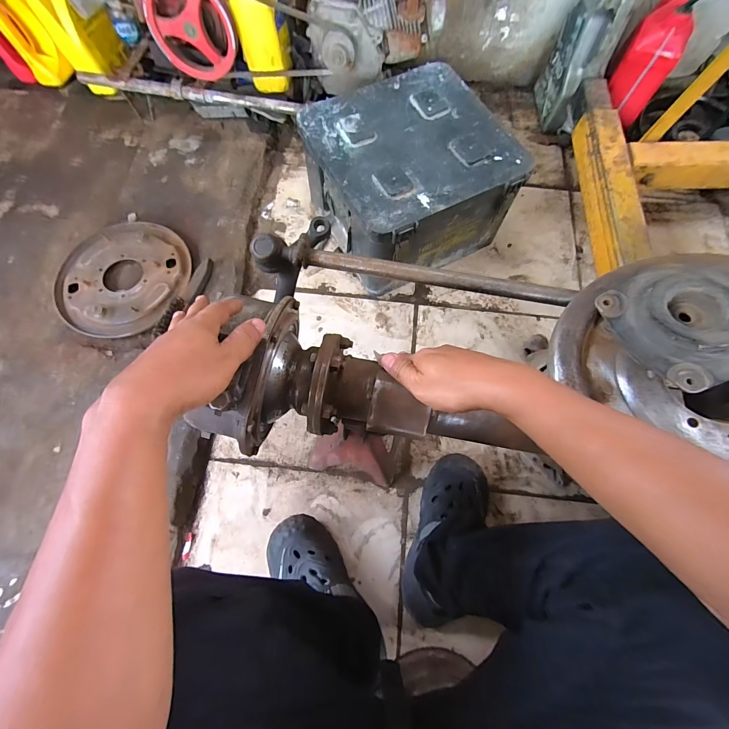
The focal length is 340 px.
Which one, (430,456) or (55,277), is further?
(55,277)

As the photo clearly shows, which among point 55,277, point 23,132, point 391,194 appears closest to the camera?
point 391,194

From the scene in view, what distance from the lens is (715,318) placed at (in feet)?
1.059

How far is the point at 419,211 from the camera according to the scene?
0.614 metres

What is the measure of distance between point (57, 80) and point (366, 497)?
1289 mm

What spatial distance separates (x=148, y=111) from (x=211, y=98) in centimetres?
17.7

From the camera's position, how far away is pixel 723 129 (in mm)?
893

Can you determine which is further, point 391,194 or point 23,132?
point 23,132

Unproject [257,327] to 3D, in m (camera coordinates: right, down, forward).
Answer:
(-0.100, -0.035, 0.313)

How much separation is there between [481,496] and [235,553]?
0.458 m

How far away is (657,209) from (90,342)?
4.665 feet

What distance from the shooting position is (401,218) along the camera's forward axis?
1.995ft

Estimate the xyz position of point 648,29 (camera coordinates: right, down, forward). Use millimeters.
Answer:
(628, -740, 742)

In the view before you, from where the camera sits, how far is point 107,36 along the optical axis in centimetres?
85.0

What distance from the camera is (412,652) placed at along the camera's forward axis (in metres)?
0.554

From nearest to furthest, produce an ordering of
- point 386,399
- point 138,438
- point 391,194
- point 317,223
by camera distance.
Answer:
point 138,438, point 386,399, point 317,223, point 391,194

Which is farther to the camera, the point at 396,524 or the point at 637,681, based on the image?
the point at 396,524

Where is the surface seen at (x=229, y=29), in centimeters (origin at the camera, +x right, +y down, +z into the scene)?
(-28.6, -71.2, 71.3)

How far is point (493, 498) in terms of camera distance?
653mm

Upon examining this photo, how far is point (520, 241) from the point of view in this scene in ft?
2.796

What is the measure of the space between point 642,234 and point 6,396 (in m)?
1.304

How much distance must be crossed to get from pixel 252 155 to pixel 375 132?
0.395 metres

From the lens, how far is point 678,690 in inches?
8.40
